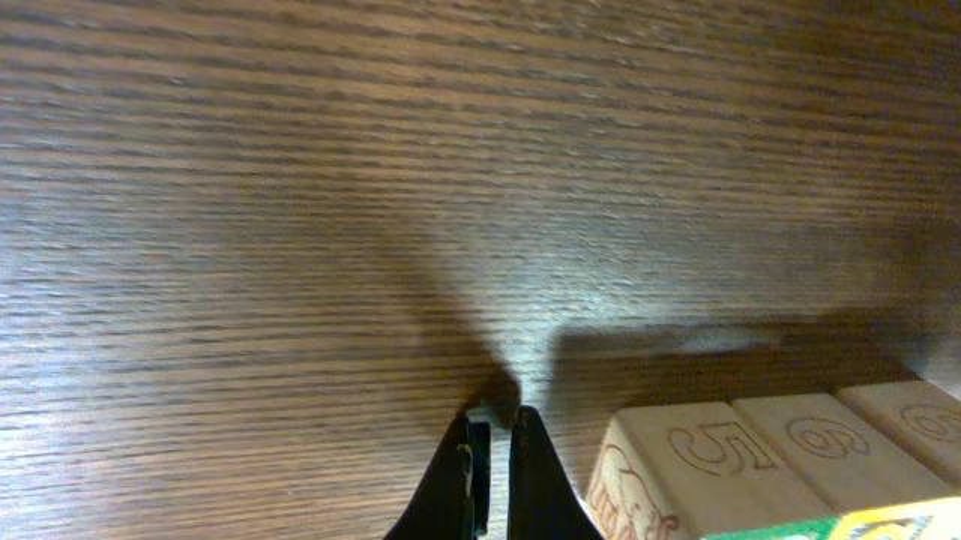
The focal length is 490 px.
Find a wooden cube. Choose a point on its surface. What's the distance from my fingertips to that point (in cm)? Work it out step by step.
Where the fingertips would meet: pixel (476, 443), depth ≈ 9.5 cm
Wooden cube: pixel (692, 480), depth ≈ 9.2 cm
Ahead = object depth − fingertip depth = 9.2 − 9.5 = -0.3 cm
Right of the fingertips ≈ 4.1 cm
Down from the fingertips ≈ 0.6 cm
Total distance = √(ahead² + right² + down²) = √((-0.3)² + 4.1² + 0.6²) = 4.2 cm
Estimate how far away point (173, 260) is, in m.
0.072
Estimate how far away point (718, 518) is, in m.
0.085
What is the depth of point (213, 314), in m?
0.077
